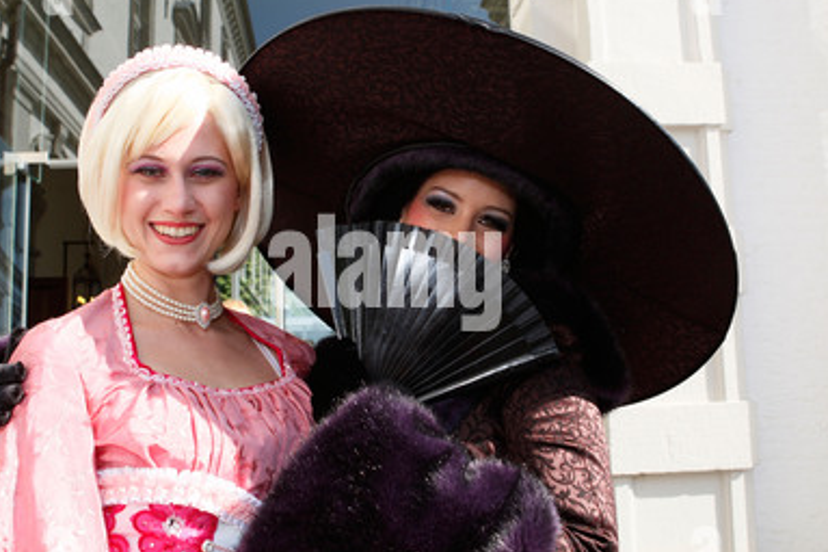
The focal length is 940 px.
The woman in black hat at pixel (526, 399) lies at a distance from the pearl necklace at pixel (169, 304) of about 416 millimeters.
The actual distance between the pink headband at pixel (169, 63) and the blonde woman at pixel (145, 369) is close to 340 millimeters.
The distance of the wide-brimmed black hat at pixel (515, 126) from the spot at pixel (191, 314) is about 448 millimeters.
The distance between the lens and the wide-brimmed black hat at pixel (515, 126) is 1146 millimeters.
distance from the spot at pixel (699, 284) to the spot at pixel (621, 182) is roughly 170 millimeters
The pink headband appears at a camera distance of 1052 millimeters.
